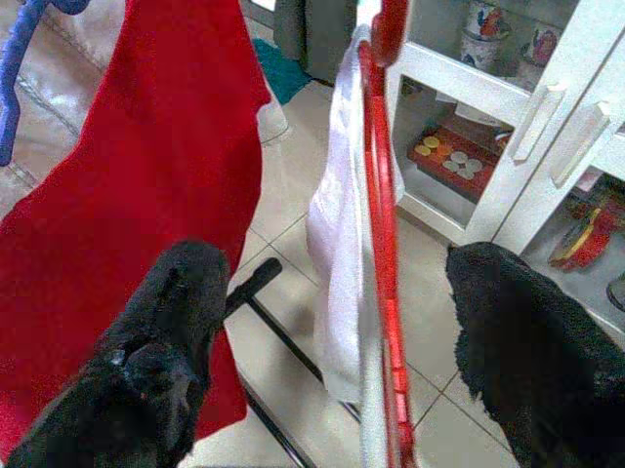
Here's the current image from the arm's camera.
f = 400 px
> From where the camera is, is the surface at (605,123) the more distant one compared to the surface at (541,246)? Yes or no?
No.
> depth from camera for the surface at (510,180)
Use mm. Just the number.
776
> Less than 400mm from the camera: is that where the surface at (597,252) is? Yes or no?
No.
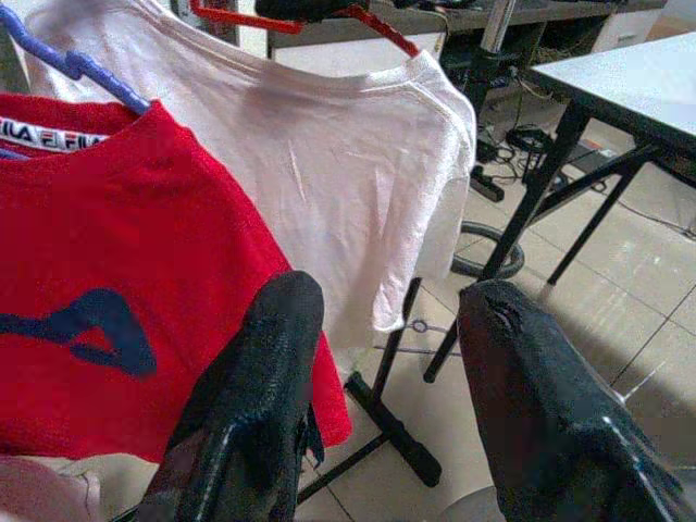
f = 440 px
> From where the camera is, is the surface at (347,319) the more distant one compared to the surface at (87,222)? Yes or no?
Yes.
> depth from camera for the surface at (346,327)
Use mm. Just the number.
452
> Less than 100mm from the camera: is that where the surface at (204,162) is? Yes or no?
No.
